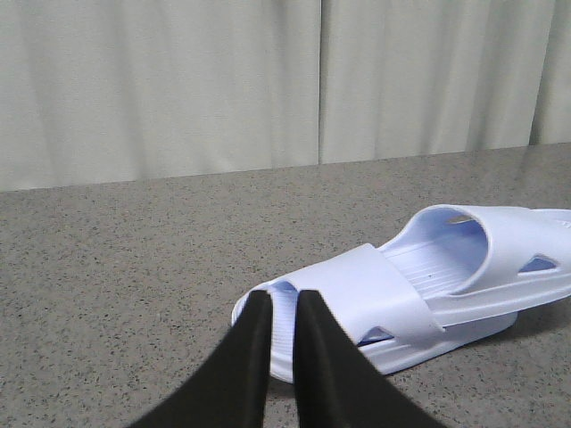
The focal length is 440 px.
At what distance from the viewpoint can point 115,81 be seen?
529 millimetres

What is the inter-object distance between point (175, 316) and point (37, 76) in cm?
32.6

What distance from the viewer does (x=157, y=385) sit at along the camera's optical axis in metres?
0.298

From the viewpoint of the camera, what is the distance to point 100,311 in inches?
14.14

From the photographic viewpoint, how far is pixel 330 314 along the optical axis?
9.9 cm

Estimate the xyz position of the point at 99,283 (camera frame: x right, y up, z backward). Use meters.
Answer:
(-0.164, -0.077, -0.390)

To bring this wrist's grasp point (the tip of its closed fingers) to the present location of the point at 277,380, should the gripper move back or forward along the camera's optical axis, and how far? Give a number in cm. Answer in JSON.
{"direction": "forward", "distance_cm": 18.8}

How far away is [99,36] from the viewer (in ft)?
1.641

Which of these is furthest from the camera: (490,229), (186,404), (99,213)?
(99,213)

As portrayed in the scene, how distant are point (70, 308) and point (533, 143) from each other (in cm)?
79.0

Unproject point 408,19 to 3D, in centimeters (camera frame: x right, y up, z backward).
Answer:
(16.9, 24.6, -61.4)

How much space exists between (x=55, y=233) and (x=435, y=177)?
0.490 meters

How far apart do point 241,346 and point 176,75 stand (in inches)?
20.38

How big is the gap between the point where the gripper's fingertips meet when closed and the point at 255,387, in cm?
4.5

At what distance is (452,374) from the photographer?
1.033 ft

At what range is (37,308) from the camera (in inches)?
14.16

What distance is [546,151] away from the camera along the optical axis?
755mm

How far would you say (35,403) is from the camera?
0.282 metres

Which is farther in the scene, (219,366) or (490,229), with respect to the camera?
(490,229)

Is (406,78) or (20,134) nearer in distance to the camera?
(20,134)

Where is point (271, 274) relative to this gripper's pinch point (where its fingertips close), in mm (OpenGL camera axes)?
(-13, -40, -295)

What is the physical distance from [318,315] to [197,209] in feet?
1.431

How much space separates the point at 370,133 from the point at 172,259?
37.2 cm

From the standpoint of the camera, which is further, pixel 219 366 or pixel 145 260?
pixel 145 260

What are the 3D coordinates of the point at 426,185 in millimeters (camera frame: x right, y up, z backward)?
(194, 16, -610)

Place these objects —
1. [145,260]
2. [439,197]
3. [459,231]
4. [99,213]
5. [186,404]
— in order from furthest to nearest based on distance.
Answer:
[439,197], [99,213], [145,260], [459,231], [186,404]

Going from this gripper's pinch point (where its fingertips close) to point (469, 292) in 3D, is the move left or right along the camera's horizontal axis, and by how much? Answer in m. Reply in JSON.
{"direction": "right", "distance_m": 0.123}
